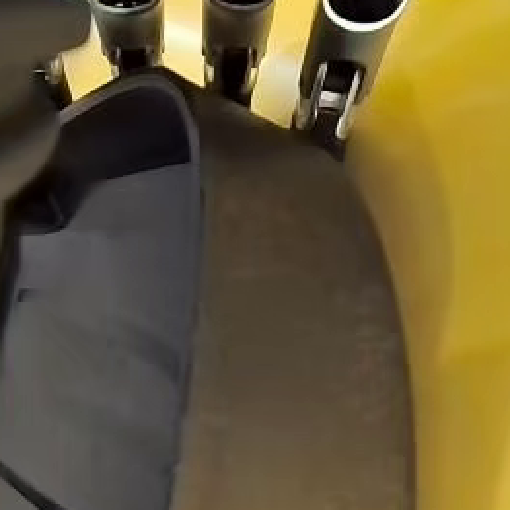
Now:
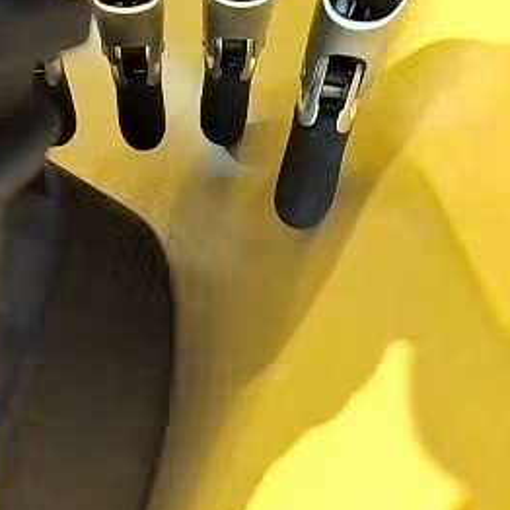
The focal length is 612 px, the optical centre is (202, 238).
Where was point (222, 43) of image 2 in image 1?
on the gripper
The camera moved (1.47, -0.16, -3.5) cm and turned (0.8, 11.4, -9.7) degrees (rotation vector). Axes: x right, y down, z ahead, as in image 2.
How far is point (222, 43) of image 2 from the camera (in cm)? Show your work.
In image 1: it moves with the camera, so can't triangulate
Estimated depth ≈ 13.9 cm
